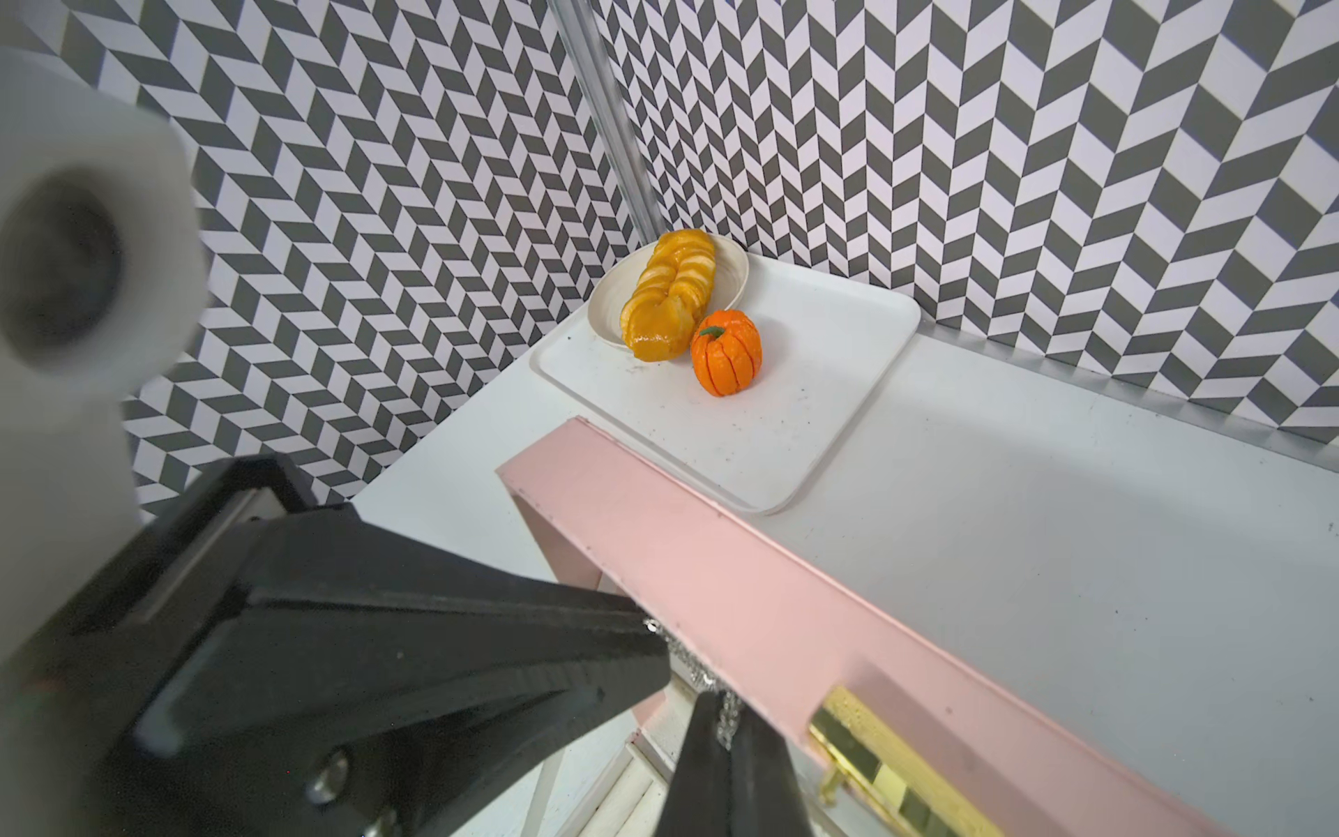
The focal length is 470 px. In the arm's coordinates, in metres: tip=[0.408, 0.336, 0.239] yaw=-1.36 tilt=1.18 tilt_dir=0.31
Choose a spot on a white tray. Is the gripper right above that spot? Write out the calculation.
White tray: pixel (741, 446)
Going straight down, the gripper lands at: (717, 701)
Error right in the picture ≈ -0.014 m (measured parallel to the ground, though from here the point appears right of the landing spot)
Error up in the picture ≈ 0.232 m
Picture right, in the arm's axes = (cos(yaw), sin(yaw)) = (cos(-1.36), sin(-1.36)) = (0.209, -0.978)
Picture up, in the arm's axes = (-sin(yaw), cos(yaw)) = (0.978, 0.209)
Move = error right × picture right + error up × picture up = -0.014 × (0.209, -0.978) + 0.232 × (0.978, 0.209) = (0.224, 0.062) m
Target = tip + move = (0.408, 0.336) + (0.224, 0.062) = (0.632, 0.398) m
Distance to move = √(0.224² + 0.062²) = 0.232 m
Lined up (within 0.02 m)? 0.232 ≥ 0.02, so no
